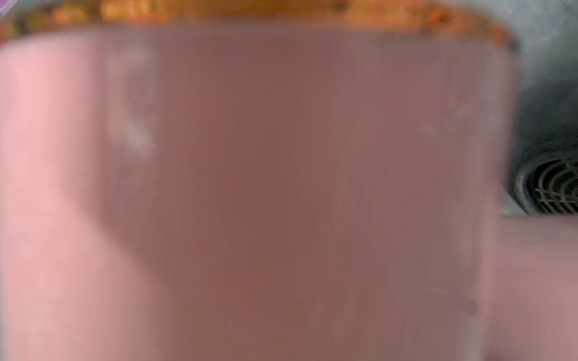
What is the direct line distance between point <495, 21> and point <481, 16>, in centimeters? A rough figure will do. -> 1 cm
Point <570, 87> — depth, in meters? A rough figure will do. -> 0.23 m
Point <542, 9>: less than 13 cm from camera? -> no
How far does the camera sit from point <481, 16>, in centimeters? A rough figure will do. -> 24 cm
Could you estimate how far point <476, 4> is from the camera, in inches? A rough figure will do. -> 10 in
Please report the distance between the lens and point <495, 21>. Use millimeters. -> 240 mm
